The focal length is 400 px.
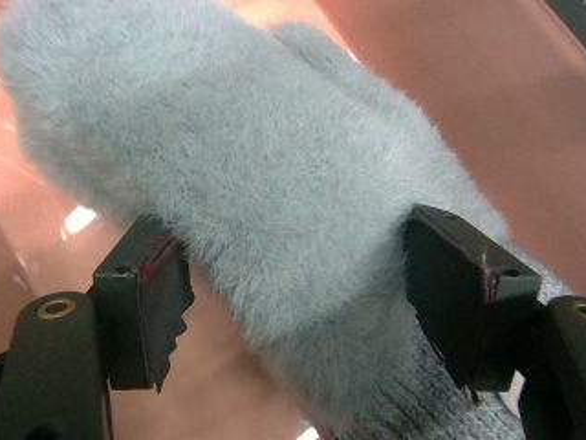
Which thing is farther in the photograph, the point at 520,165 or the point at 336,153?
the point at 520,165

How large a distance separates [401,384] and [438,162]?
6.5 centimetres

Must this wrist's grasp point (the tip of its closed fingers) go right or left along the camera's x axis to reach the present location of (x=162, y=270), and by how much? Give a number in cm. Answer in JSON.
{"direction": "left", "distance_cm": 2.5}

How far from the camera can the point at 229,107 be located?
92mm

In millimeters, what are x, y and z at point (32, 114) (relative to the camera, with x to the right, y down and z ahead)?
(-60, -24, 86)

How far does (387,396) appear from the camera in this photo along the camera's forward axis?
0.285 feet

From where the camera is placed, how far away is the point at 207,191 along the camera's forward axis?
8.3cm

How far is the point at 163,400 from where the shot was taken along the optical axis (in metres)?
0.143

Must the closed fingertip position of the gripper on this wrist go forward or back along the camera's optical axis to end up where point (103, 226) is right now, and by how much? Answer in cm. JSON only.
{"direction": "forward", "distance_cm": 4.0}

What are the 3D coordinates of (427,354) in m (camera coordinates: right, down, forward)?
(0.030, 0.030, 0.091)

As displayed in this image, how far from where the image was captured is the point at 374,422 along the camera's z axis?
8.7 centimetres

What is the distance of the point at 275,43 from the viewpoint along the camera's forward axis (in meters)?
0.109

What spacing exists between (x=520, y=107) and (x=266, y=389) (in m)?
0.136

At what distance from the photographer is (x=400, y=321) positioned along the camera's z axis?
0.092 m

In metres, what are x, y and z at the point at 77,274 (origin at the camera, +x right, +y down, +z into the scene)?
(-0.084, 0.021, 0.148)

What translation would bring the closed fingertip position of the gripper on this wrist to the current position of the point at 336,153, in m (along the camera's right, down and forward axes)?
(0.010, -0.023, -0.018)

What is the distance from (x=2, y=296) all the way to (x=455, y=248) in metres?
0.142

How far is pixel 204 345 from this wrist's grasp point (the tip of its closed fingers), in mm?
64

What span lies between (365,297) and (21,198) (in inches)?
5.64

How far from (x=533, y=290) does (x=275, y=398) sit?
0.107 meters

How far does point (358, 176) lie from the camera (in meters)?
0.095

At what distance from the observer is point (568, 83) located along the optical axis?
128mm

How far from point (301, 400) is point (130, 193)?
57 millimetres

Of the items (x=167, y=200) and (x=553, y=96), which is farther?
(x=553, y=96)

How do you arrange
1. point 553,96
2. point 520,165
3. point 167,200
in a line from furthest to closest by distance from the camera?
point 520,165
point 553,96
point 167,200

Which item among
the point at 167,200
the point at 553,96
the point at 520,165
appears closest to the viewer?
the point at 167,200

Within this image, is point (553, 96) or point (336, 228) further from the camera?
point (553, 96)
